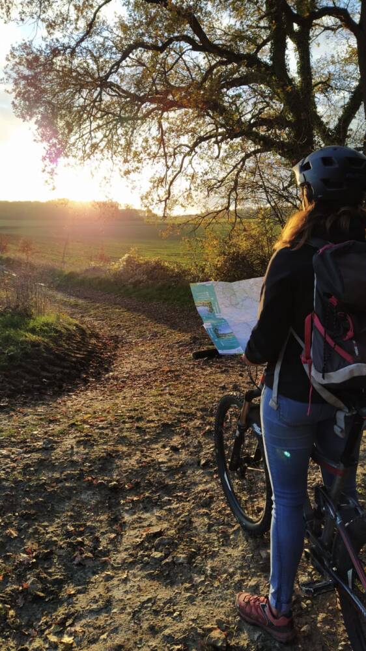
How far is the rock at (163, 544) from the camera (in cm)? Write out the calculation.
Edges: (154, 547), (173, 539)
Real size ≈ 16.3 cm
Apparent size = √((173 − 154)² + (547 − 539)²) = 21 px
Focal length ≈ 410 px
Depth = focal length × real size / apparent size = 410 × 16.3 / 21 = 318.2 cm
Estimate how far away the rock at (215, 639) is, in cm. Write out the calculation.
Edges: (217, 627), (217, 650)
Real size ≈ 13.1 cm
Apparent size = 650 − 627 = 23 px
Depth = focal length × real size / apparent size = 410 × 13.1 / 23 = 233.5 cm
